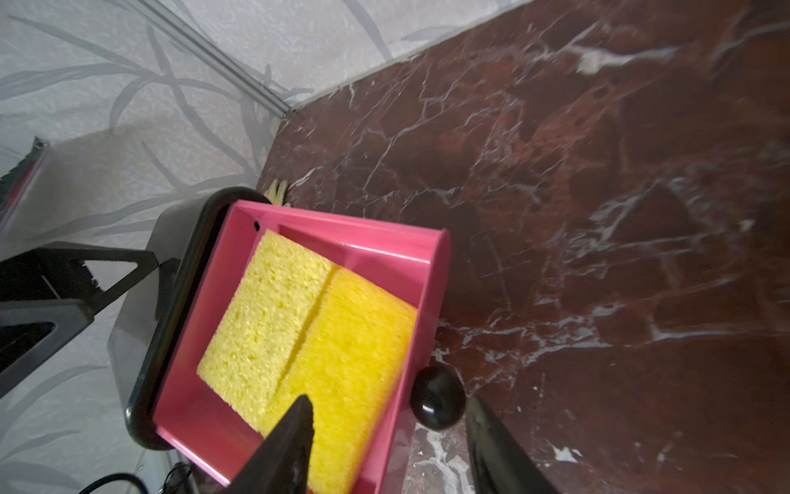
Give your best guess for how wide the single black knob is. Roughly is fine.
The real width of the single black knob is roughly 3 centimetres.
Estimate the distance between the camera and the single black knob. Roughly is fine.
In this image, the depth of the single black knob is roughly 14 centimetres.
